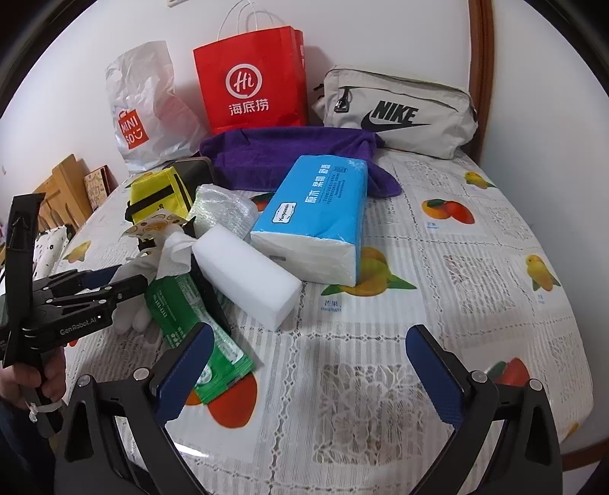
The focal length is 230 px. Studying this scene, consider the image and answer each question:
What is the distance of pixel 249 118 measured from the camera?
1.478ft

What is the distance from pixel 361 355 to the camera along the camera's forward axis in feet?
0.538

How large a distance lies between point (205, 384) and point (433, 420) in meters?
0.171

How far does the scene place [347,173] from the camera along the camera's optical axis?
0.234m

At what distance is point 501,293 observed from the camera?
0.185 m

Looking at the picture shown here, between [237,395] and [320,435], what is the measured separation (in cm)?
6.7

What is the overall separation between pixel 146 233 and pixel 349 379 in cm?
22.5

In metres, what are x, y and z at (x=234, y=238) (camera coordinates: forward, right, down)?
(0.162, -0.054, -0.015)

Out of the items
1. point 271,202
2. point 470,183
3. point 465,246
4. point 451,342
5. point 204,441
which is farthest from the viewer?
point 470,183

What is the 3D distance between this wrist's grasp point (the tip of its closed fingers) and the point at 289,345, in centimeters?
5.7

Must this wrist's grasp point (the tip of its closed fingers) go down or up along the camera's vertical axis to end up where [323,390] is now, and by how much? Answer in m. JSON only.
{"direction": "down", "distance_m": 0.056}

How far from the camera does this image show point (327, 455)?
0.371 ft

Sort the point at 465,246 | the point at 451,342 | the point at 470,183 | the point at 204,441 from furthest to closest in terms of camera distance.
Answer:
the point at 470,183, the point at 465,246, the point at 451,342, the point at 204,441

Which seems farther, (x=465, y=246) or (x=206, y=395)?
(x=465, y=246)

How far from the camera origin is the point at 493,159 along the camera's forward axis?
458 mm

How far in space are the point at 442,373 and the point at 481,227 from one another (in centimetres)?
27.6

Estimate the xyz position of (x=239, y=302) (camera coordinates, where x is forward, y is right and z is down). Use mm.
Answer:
(176, -55, 34)

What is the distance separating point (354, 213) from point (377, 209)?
10.9 cm

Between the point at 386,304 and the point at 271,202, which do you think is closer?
the point at 386,304

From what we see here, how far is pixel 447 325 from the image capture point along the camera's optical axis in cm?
17.1

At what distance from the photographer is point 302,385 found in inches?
5.97

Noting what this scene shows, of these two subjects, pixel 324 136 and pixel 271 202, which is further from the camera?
pixel 324 136

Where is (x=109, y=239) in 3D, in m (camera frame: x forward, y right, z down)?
(0.292, -0.344, -0.033)

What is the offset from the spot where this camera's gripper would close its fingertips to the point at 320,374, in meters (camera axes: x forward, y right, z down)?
(0.027, 0.007, 0.048)

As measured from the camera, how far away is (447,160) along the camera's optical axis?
40.7cm

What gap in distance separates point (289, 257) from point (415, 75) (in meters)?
0.482

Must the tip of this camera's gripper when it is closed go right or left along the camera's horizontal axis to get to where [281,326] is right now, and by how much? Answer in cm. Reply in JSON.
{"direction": "left", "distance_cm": 2.4}
